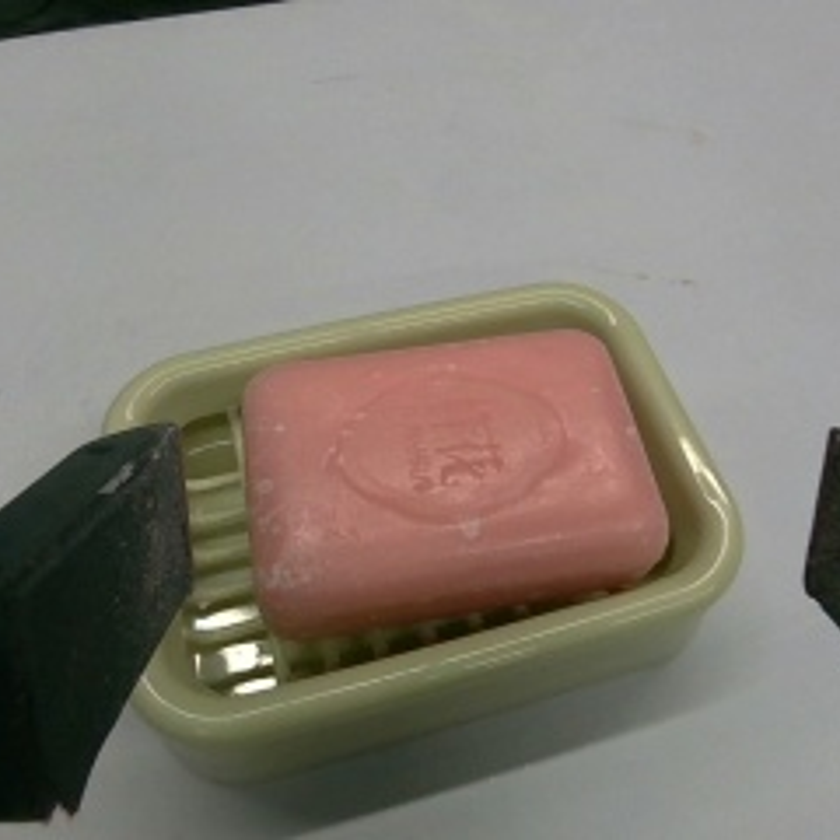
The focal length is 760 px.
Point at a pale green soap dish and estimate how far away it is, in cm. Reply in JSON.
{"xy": [264, 705], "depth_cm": 13.0}
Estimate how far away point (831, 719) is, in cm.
16.2
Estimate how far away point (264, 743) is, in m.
0.134
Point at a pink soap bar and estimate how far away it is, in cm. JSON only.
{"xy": [456, 491], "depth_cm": 13.8}
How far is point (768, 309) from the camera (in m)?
0.224
